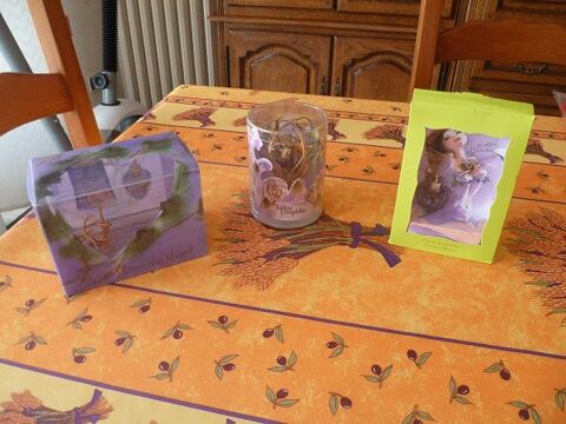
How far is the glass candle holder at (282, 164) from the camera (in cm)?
59.7
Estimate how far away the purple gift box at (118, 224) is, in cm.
53.0
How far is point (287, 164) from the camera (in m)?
0.55
